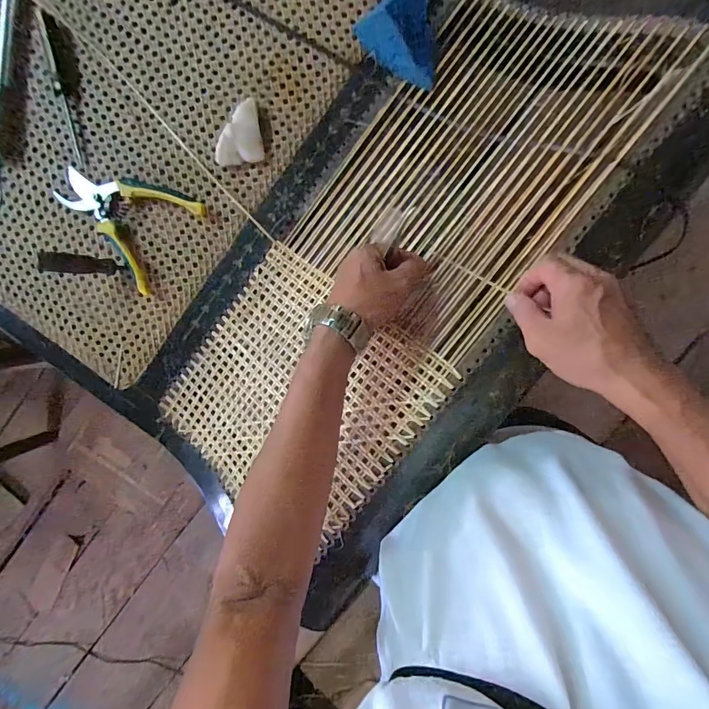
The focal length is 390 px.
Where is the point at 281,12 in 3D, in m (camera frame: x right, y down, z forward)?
(-0.090, -0.421, 0.484)

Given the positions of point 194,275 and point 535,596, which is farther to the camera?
point 194,275

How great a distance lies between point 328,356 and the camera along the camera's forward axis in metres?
0.34

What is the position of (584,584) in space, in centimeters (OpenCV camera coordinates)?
(13.2, 13.2, 22.6)

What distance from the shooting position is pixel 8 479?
1.37 meters

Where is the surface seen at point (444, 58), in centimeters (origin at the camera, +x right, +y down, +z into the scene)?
(11.0, -36.3, 48.3)

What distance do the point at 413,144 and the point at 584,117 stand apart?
0.18 m

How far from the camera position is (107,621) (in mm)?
1517

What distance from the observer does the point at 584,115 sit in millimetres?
400

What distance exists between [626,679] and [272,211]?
53.0 cm

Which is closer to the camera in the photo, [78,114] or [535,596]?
[535,596]

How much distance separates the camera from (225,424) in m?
0.52

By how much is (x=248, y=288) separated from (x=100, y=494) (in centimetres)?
135.1

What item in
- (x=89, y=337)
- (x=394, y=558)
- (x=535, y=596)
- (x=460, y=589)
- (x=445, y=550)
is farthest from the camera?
(x=89, y=337)

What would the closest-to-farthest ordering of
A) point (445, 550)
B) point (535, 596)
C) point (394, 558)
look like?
point (535, 596)
point (445, 550)
point (394, 558)

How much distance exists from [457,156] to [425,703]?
49.1cm

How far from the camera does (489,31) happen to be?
0.48 meters

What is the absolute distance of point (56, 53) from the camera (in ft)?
1.59

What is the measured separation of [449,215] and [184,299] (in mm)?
358

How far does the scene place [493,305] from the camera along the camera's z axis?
40.2cm

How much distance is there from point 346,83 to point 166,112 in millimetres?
231

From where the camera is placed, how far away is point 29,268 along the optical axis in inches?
20.66

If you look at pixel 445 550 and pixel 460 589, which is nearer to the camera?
pixel 460 589
